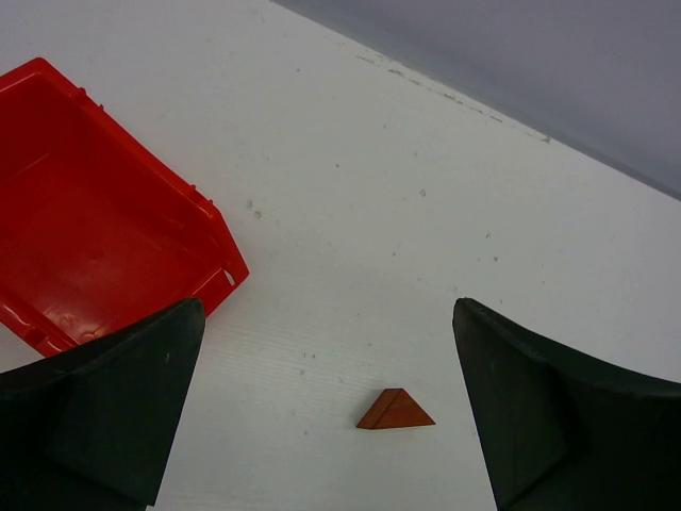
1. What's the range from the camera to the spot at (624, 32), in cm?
47.0 centimetres
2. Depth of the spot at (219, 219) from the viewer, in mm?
269 millimetres
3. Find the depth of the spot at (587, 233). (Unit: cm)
54.2 centimetres
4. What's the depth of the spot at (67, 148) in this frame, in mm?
302 millimetres
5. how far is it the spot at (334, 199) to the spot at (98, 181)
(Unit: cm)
19.6 centimetres
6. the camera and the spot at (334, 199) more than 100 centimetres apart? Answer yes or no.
no
